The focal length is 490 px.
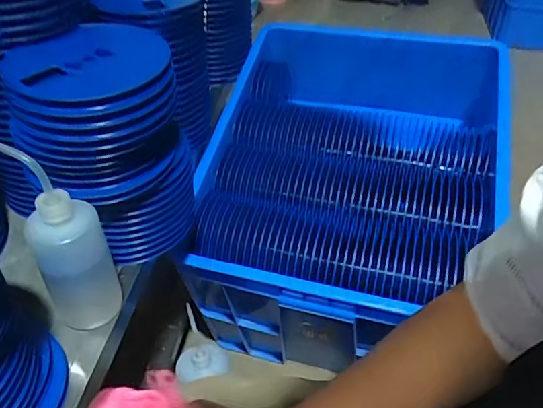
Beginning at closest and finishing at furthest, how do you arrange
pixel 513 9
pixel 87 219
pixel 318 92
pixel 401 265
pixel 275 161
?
1. pixel 87 219
2. pixel 401 265
3. pixel 275 161
4. pixel 318 92
5. pixel 513 9

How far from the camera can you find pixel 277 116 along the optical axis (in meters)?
0.848

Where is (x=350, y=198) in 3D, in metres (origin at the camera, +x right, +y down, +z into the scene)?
(0.130, -0.008, 0.816)

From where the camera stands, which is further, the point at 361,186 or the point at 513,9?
the point at 513,9

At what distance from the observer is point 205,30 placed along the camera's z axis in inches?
29.85

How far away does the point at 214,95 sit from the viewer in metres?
0.949

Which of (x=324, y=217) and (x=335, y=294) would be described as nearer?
(x=335, y=294)

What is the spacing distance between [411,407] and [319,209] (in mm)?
473

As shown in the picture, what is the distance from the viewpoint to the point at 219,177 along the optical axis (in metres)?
0.858

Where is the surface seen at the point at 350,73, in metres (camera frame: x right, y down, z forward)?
(0.168, -0.278, 1.056)

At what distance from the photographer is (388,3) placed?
1.861 m

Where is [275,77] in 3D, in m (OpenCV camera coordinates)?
(0.007, -0.242, 0.949)

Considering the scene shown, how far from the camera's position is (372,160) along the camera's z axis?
33.40 inches

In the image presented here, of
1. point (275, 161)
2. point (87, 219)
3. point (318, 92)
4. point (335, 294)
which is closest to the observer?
point (87, 219)

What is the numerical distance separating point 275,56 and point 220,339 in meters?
0.571

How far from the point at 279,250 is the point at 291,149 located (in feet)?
0.569

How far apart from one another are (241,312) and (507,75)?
61.9 centimetres

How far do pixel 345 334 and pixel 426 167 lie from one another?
1.017ft

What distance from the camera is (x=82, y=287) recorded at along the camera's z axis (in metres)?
0.503

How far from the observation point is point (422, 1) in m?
2.021

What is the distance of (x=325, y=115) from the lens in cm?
84.8
